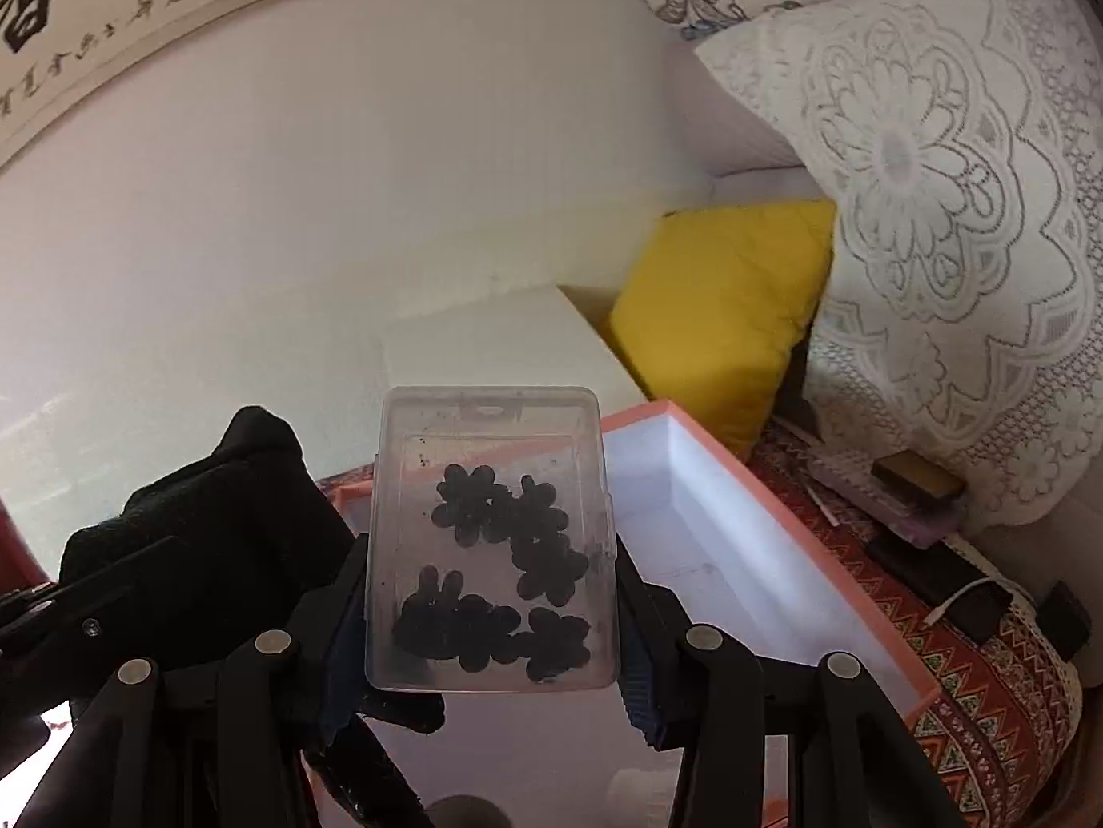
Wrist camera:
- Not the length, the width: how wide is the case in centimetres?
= 5.5
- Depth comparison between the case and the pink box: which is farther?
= pink box
